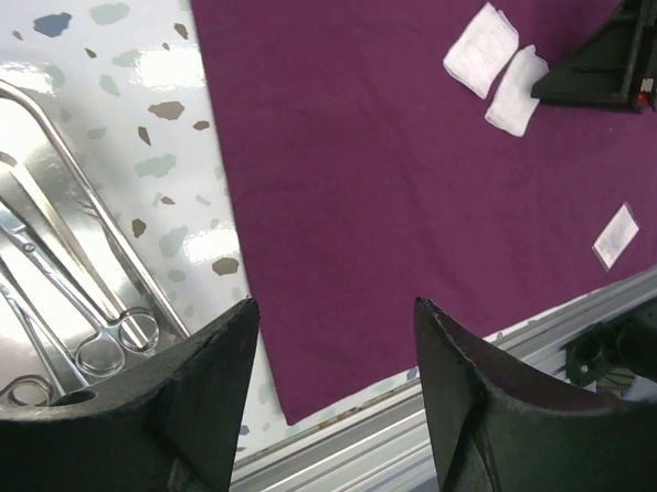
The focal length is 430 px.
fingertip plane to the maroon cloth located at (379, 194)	17.9 cm.
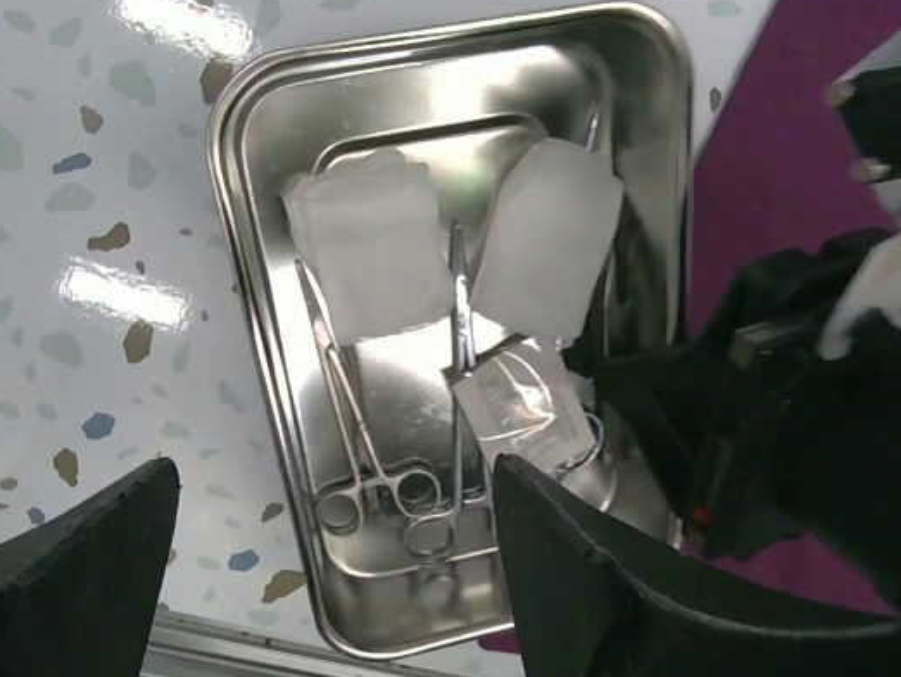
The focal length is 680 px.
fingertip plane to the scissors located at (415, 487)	8.6 cm.
